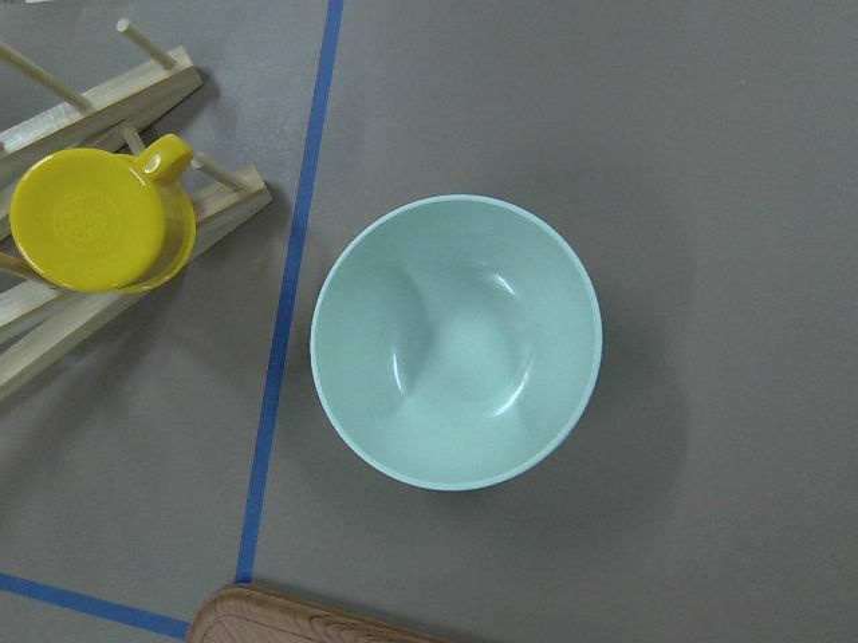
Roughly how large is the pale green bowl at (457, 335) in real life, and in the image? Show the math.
Actual span ≈ 13.4 cm
Edges: (456, 196), (456, 489)
Span in pixels = 489 − 196 = 293 px
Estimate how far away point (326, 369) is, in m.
0.300
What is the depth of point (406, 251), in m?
0.319
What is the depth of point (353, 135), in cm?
37.6
